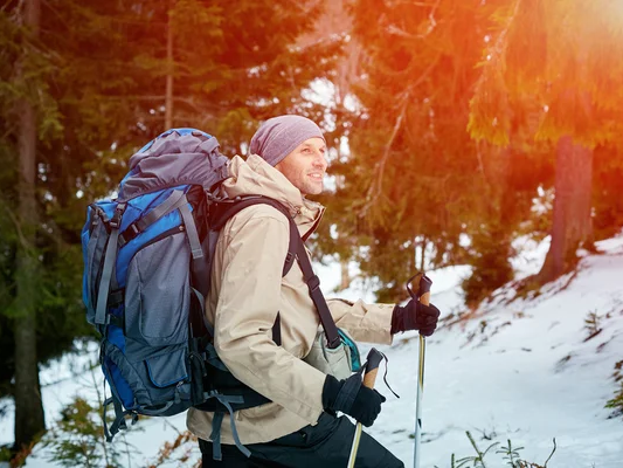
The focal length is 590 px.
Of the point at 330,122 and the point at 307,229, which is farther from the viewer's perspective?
the point at 330,122

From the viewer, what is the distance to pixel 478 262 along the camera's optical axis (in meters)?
11.3

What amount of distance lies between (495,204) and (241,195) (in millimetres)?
8873

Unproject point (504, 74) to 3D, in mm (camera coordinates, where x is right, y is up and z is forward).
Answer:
(1820, 1506, 5528)

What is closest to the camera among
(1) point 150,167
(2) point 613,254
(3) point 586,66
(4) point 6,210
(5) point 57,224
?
(1) point 150,167

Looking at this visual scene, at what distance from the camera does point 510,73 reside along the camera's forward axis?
540 cm

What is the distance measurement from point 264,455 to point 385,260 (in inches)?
440

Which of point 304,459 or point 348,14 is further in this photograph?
point 348,14

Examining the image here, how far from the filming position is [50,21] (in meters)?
11.1

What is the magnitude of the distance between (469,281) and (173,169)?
9.83m

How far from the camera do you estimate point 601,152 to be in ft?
30.7

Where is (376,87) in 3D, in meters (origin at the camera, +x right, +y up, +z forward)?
(1.09, 2.44, 9.78)

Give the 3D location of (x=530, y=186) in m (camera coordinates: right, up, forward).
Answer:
(4.19, 0.91, 11.21)

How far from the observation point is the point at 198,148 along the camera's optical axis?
2317 millimetres

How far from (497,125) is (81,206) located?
7.90 m

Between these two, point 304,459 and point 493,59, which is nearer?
point 304,459

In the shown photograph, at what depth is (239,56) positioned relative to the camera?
11.2 metres

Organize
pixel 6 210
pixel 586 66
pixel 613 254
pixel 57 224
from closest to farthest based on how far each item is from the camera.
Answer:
1. pixel 586 66
2. pixel 613 254
3. pixel 6 210
4. pixel 57 224

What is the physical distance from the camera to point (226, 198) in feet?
7.31

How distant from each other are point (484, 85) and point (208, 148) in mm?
3771

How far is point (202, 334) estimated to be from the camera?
2.25 meters

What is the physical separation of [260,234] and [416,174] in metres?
8.62

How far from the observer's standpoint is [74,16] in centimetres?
1045
